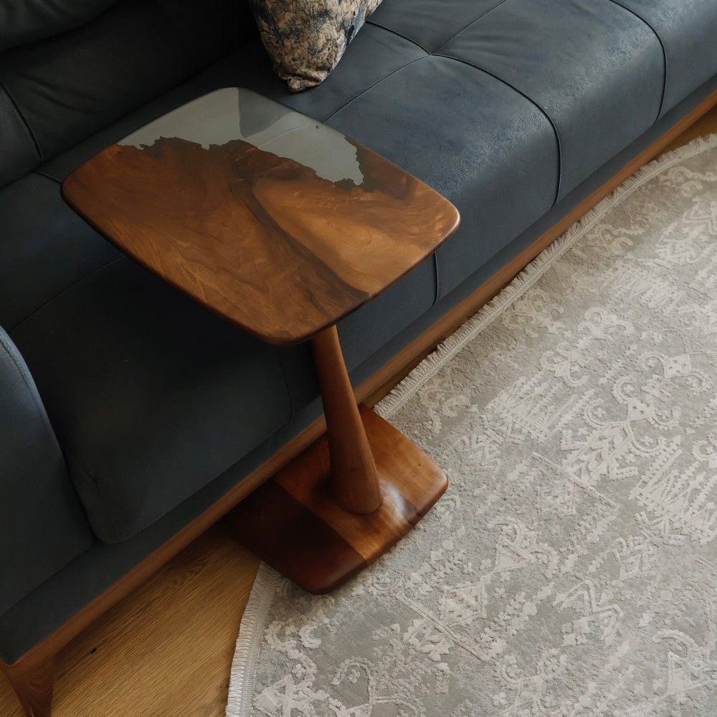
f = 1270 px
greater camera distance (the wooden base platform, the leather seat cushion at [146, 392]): The wooden base platform
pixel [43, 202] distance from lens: 6.7 ft
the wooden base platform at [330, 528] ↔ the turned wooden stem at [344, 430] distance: 0.6 ft
